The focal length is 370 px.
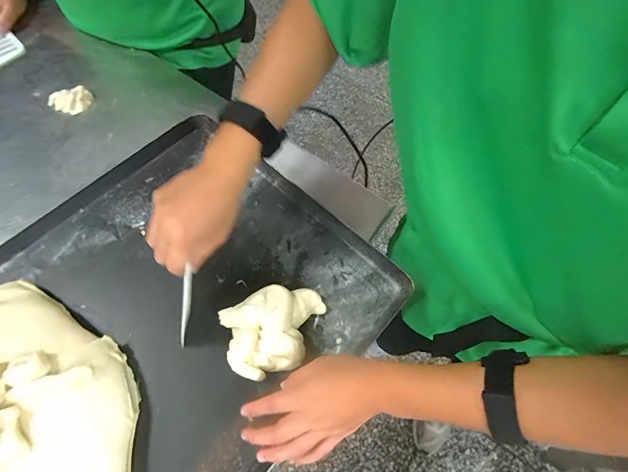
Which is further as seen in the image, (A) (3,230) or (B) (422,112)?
(A) (3,230)

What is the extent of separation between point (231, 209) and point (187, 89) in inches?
13.43

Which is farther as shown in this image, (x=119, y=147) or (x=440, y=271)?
(x=119, y=147)

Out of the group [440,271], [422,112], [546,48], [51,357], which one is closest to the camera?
[546,48]

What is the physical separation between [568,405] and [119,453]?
1.252 feet

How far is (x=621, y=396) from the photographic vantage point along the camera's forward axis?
246mm

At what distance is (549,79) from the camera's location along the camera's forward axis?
19.4 centimetres

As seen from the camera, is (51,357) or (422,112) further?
(51,357)

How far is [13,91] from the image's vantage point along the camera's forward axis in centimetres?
56.8

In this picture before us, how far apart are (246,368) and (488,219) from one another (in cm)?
27.3

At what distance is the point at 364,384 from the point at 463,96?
0.810 feet

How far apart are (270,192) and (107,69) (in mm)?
356

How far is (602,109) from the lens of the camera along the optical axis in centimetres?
18.2

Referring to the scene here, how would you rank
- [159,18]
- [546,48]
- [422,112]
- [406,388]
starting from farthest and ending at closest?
1. [159,18]
2. [406,388]
3. [422,112]
4. [546,48]

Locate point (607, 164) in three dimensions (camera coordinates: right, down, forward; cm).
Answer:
(15.1, -3.7, 19.3)

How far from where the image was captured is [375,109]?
1.634 metres

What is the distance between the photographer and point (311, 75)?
0.356 m

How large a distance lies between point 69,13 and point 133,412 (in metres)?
0.627

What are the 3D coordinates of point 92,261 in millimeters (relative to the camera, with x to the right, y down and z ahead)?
(-272, 32, 456)

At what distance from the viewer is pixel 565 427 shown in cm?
25.5

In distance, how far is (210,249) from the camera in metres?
0.360

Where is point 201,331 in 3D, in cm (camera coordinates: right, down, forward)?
(-12.9, 10.9, 42.7)

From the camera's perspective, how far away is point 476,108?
24.1 cm
